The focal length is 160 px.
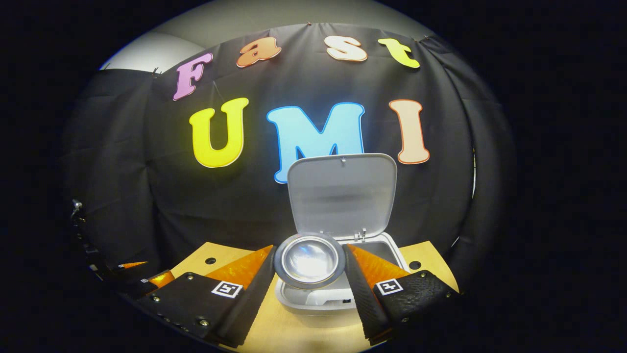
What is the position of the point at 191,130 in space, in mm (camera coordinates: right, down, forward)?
(-522, -247, 505)

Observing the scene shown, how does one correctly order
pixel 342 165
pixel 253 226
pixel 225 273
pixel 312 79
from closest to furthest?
pixel 225 273
pixel 342 165
pixel 312 79
pixel 253 226

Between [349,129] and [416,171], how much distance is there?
326mm

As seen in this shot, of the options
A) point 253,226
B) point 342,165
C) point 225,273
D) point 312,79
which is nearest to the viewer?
point 225,273

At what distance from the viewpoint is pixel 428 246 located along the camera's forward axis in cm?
50.3

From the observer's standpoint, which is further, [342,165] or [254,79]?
[254,79]

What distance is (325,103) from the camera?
1.572 ft

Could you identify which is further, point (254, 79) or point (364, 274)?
point (254, 79)

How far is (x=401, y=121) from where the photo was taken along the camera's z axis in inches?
18.82

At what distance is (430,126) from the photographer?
18.46 inches

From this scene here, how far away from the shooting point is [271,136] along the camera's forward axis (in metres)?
0.509

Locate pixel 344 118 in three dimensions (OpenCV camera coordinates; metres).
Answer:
(0.117, -0.239, 0.486)

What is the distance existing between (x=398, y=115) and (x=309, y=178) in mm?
477

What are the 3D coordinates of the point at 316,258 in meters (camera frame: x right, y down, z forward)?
(0.005, 0.073, 0.114)

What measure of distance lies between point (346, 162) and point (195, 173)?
630 millimetres

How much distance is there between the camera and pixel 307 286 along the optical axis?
9.8cm

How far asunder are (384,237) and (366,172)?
0.165 metres

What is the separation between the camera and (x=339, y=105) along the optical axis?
18.77 inches

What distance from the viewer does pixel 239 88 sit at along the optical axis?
47.3 centimetres

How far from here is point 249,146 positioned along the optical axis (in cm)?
51.9

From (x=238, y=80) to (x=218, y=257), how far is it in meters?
0.846

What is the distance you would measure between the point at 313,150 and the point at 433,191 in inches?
21.99
